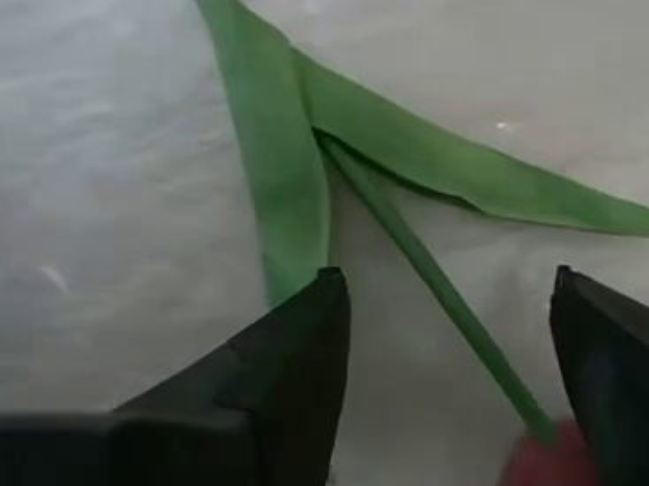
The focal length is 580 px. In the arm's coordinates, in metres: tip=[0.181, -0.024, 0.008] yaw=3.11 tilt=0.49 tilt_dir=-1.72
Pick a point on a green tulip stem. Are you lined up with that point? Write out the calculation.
Green tulip stem: at (437, 285)
Spot straight below the gripper: (442, 292)
Error right in the image: about -0.001 m
Error up in the image: about 0.002 m
Image right, in the arm's axes = (cos(yaw), sin(yaw)) = (cos(3.11), sin(3.11)) = (-1.000, 0.032)
Image up, in the arm's axes = (-sin(yaw), cos(yaw)) = (-0.032, -1.000)
Move = error right * image right + error up * image up = -0.001 * (-1.000, 0.032) + 0.002 * (-0.032, -1.000) = (0.001, -0.002) m
Goal = tip + move = (0.181, -0.024) + (0.001, -0.002) = (0.182, -0.026) m
Length of the move = sqrt(0.001^2 + (-0.002)^2) = 0.002 m
Lined up (within 0.02 m)? 0.002 < 0.02, so yes
